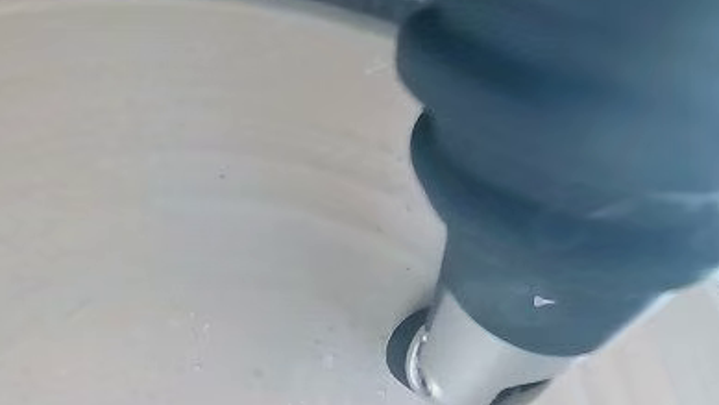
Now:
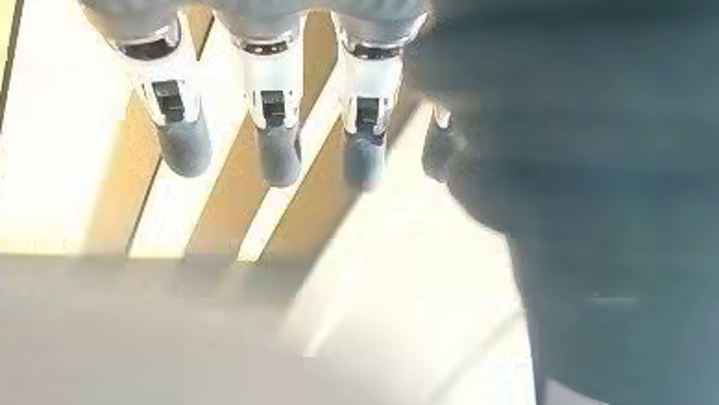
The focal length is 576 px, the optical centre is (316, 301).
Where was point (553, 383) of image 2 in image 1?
on the gripper
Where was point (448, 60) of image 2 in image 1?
on the gripper
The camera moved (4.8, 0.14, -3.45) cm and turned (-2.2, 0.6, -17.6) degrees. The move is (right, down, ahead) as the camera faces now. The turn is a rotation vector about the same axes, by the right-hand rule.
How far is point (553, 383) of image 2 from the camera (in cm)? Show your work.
Match in image 1: it moves with the camera, so can't triangulate
Depth ≈ 8.3 cm
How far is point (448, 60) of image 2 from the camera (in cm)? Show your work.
Match in image 1: it moves with the camera, so can't triangulate
Depth ≈ 6.6 cm
